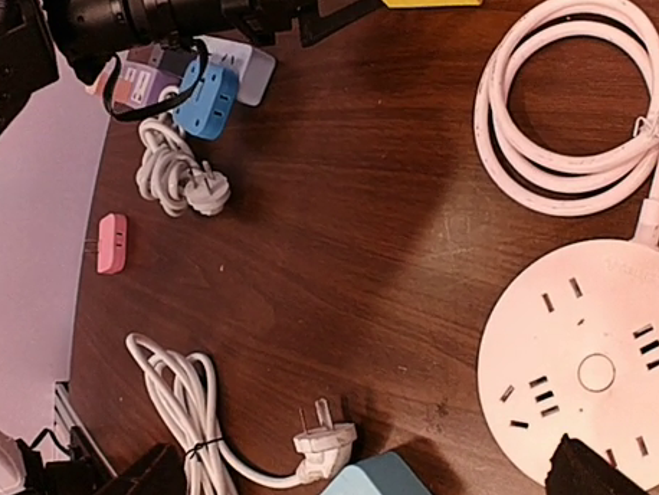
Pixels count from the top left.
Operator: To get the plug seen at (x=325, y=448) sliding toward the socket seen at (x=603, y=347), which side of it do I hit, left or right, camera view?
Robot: left
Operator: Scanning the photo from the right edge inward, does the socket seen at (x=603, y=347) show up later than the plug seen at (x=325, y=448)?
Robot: no
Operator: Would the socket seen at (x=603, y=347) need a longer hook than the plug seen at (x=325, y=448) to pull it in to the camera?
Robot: no
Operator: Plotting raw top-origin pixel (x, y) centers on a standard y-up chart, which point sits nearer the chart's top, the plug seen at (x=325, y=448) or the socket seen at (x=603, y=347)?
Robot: the plug
